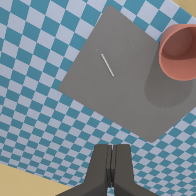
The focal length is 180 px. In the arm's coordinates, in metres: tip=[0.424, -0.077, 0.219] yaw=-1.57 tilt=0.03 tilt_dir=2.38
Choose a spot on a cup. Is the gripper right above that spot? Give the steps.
Cup: pixel (187, 51)
Going straight down, the gripper lands at: (124, 47)
Gap right in the picture ≈ 0.115 m
Gap up in the picture ≈ -0.006 m
Picture right, in the arm's axes = (cos(yaw), sin(yaw)) = (cos(-1.57), sin(-1.57)) = (0.001, -1.000)
Picture up, in the arm's axes = (-sin(yaw), cos(yaw)) = (1.000, 0.001)
Move = gap right * picture right + gap up * picture up = 0.115 * (0.001, -1.000) + (-0.006) * (1.000, 0.001) = (-0.006, -0.115) m
Goal = tip + move = (0.424, -0.077) + (-0.006, -0.115) = (0.418, -0.192) m
Distance to move = sqrt((-0.006)^2 + (-0.115)^2) = 0.115 m
Lined up (within 0.02 m)? 0.115 >= 0.02, so no
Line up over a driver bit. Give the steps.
Driver bit: pixel (107, 65)
Going straight down, the gripper lands at: (124, 47)
Gap right in the picture ≈ -0.033 m
Gap up in the picture ≈ -0.034 m
Picture right, in the arm's axes = (cos(yaw), sin(yaw)) = (cos(-1.57), sin(-1.57)) = (0.001, -1.000)
Picture up, in the arm's axes = (-sin(yaw), cos(yaw)) = (1.000, 0.001)
Move = gap right * picture right + gap up * picture up = -0.033 * (0.001, -1.000) + (-0.034) * (1.000, 0.001) = (-0.034, 0.033) m
Goal = tip + move = (0.424, -0.077) + (-0.034, 0.033) = (0.390, -0.044) m
Distance to move = sqrt((-0.034)^2 + 0.033^2) = 0.047 m
Lined up before moving (within 0.02 m)? 0.047 >= 0.02, so no
